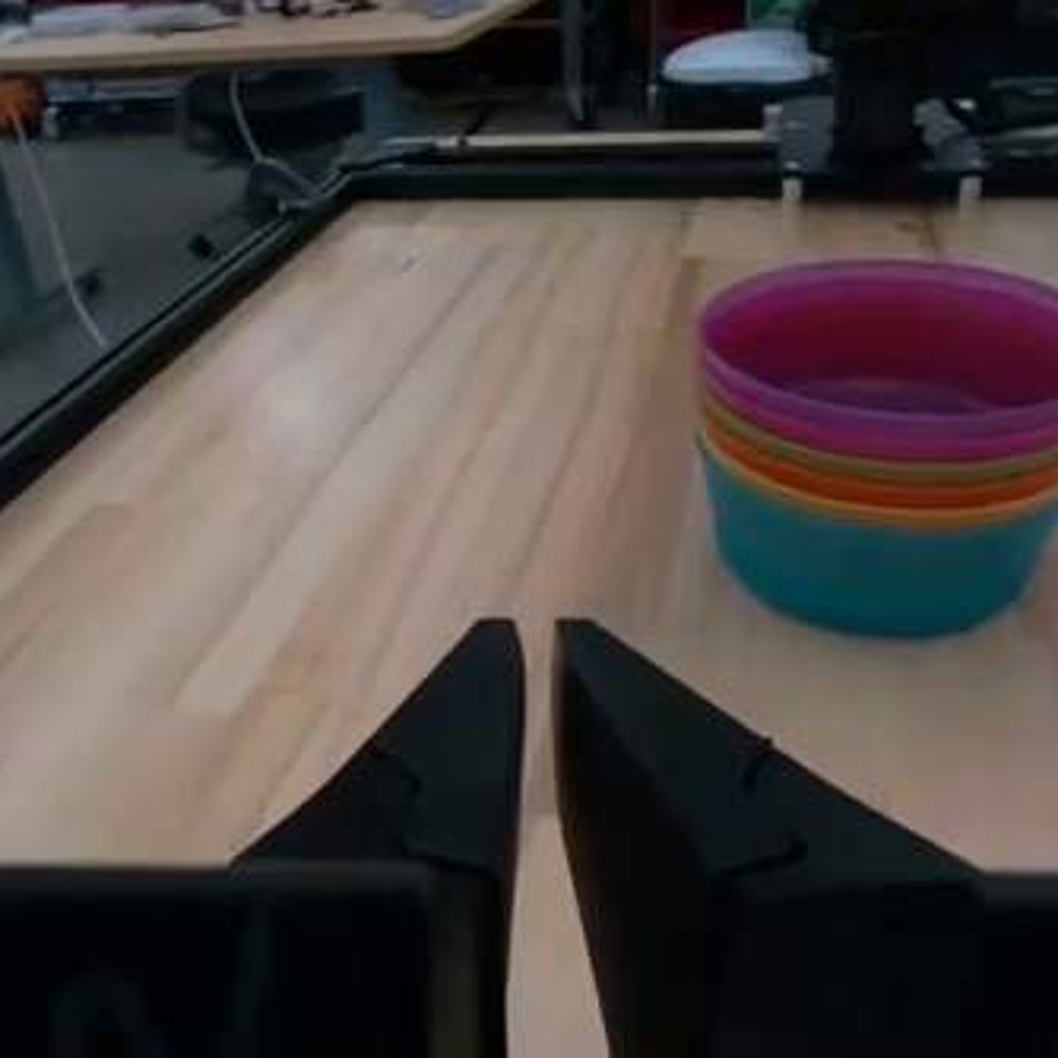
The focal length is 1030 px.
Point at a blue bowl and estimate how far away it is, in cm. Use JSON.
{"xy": [872, 581], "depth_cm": 29.9}
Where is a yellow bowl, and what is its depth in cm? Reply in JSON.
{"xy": [999, 514], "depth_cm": 27.8}
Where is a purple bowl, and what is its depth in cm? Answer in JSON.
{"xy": [872, 346], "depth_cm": 35.8}
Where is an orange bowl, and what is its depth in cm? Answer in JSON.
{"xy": [929, 498], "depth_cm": 27.6}
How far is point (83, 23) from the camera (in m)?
2.70
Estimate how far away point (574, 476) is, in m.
0.41
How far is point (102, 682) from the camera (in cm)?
33.1
